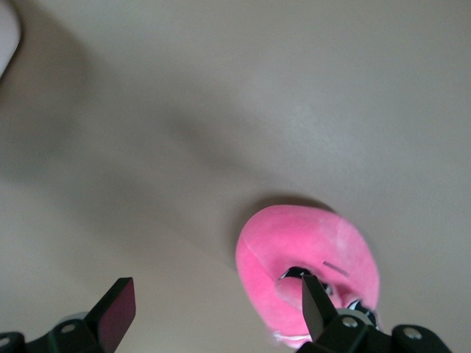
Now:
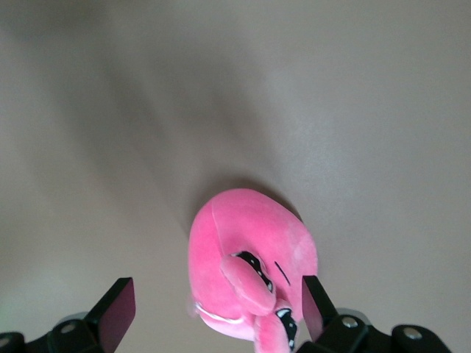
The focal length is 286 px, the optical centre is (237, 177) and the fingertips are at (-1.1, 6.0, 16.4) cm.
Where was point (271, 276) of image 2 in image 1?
[327, 278]
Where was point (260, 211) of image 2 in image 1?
[287, 223]
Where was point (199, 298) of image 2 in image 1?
[275, 327]
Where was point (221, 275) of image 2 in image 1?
[281, 300]
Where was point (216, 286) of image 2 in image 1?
[283, 310]
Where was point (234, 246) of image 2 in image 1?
[280, 267]
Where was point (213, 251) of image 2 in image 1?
[265, 279]
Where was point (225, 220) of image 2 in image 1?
[261, 247]
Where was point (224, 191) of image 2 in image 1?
[248, 220]
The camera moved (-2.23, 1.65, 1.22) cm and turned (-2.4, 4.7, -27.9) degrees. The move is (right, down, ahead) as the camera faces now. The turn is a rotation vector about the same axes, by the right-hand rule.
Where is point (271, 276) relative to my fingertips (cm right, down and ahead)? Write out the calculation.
Match in image 1: (327, 278)
Lens distortion: small
Corrected for the turn = (327, 278) rotated by (2.4, -4.7, 27.9) degrees = (249, 288)
Parallax in x = 249 − 271 = -22 px
Pixels from centre = 249 − 237 = 12 px
Depth = (focal length × move right − pixels from centre × move ahead) / parallax = (286 × (-2.23) − 12 × 1.22) / (-22) = (-637.78 − 14.64) / (-22) = -652.42 / (-22) = 29.7 cm
Right of the camera = (x − centre x) × depth / focal length = (271 − 237) × 29.7 / 286 = 3.5 cm
Down from the camera = (y − centre y) × depth / focal length = (276 − 177) × 29.7 / 286 = 10.3 cm
From the fingertips = (right, down, depth) − fingertips = (3.5, 10.3, 29.7) − (-1.1, 6.0, 16.4) = (4.6, 4.3, 13.3) cm
Is that point where the fingertips would close? no
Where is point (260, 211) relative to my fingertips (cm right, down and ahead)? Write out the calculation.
Match in image 1: (287, 223)
Lens distortion: small
Corrected for the turn = (287, 223) rotated by (2.4, -4.7, 27.9) degrees = (240, 223)
Parallax in x = 240 − 260 = -20 px
Pixels from centre = 240 − 237 = 3 px
Depth = (focal length × move right − pixels from centre × move ahead) / parallax = (286 × (-2.23) − 3 × 1.22) / (-20) = (-637.78 − 3.66) / (-20) = -641.44 / (-20) = 32.1 cm
Right of the camera = (x − centre x) × depth / focal length = (260 − 237) × 32.1 / 286 = 2.6 cm
Down from the camera = (y − centre y) × depth / focal length = (211 − 177) × 32.1 / 286 = 3.8 cm
From the fingertips = (right, down, depth) − fingertips = (2.6, 3.8, 32.1) − (-1.1, 6.0, 16.4) = (3.7, -2.2, 15.7) cm
Is that point where the fingertips would close? no
